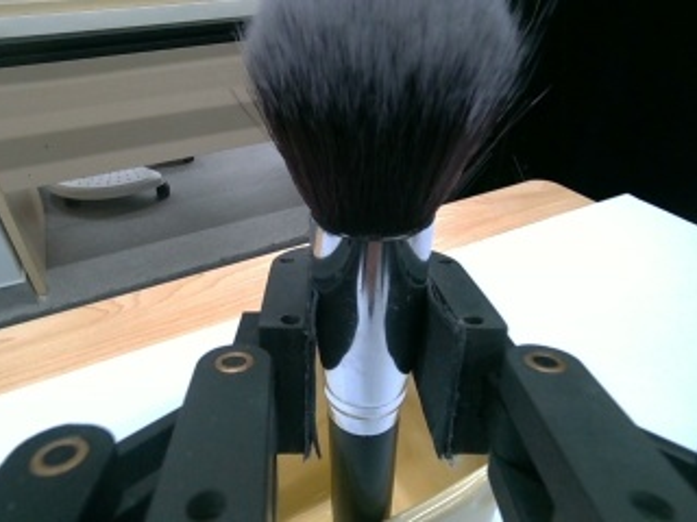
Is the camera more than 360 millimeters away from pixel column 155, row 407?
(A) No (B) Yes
(A)
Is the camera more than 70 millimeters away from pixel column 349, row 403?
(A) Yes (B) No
(A)
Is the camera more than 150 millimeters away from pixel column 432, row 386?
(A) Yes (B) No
(B)
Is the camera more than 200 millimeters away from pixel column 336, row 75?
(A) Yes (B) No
(B)
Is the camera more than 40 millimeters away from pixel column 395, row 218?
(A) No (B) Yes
(B)
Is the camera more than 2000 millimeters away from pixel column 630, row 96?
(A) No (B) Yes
(A)
